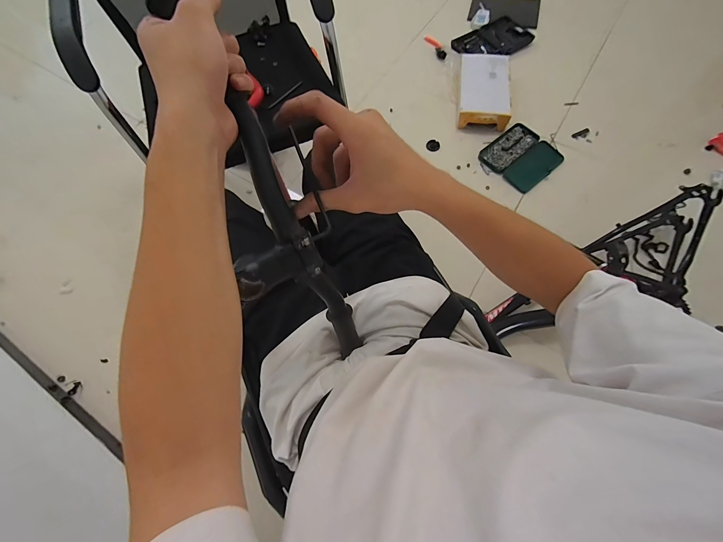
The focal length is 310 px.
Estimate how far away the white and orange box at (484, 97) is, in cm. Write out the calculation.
Edge pixels: (500, 55), (501, 131)
True size ≈ 32.1 cm
Apparent size = √((501 − 500)² + (131 − 55)²) = 76 px
Distance = focal length × true size ÷ apparent size = 310 × 32.1 ÷ 76 = 130.9 cm
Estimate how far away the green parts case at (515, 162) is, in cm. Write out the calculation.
Edge pixels: (487, 172), (532, 130)
True size ≈ 24.8 cm
Apparent size = √((532 − 487)² + (172 − 130)²) = 62 px
Distance = focal length × true size ÷ apparent size = 310 × 24.8 ÷ 62 = 124.0 cm
